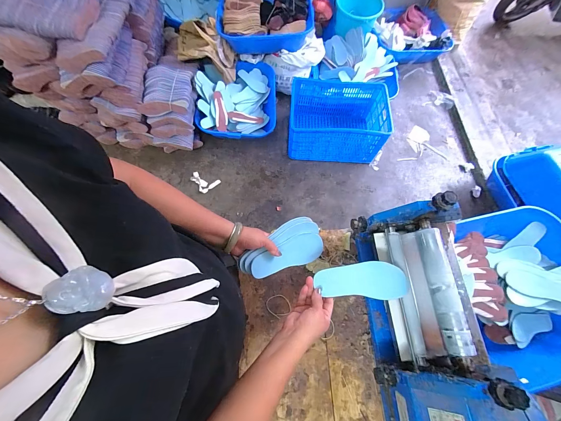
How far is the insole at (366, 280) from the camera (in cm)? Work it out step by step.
Edges: (313, 277), (408, 282)
Physical size ≈ 21.2 cm
Size in pixels = sqrt((408 - 313)^2 + (282 - 277)^2) = 95 px
Focal length ≈ 240 px
Distance from the camera = focal length * physical size / size in pixels = 240 * 21.2 / 95 = 53.6 cm
